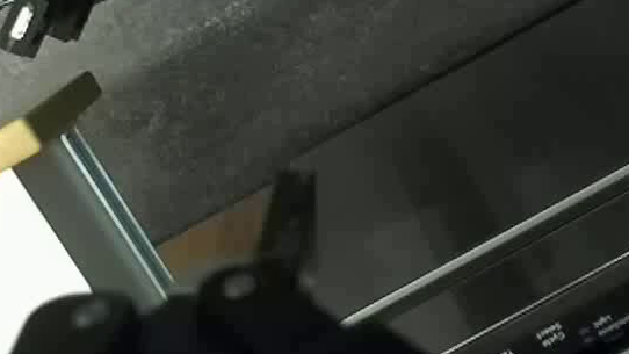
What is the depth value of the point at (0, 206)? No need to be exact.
45 cm
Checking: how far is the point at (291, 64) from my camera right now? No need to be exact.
125 cm
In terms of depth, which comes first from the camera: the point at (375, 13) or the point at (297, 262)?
the point at (297, 262)
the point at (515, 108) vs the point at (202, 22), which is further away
the point at (202, 22)
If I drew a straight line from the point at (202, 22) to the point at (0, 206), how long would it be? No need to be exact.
82 cm
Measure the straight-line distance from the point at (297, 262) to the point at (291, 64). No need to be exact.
114 cm
